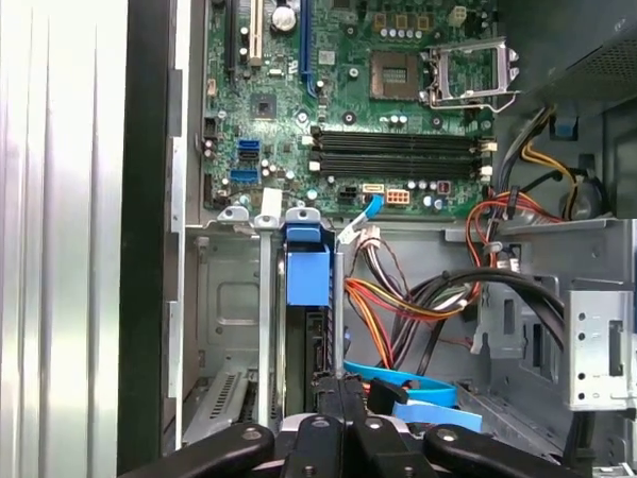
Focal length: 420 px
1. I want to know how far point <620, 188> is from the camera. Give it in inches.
14.2 in.
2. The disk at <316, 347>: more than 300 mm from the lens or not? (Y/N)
N.
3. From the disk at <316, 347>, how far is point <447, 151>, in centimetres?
22.0 cm.
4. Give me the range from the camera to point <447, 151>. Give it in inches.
13.9 in.
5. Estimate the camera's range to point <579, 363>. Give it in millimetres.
212 mm.
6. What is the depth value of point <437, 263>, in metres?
0.368 m.
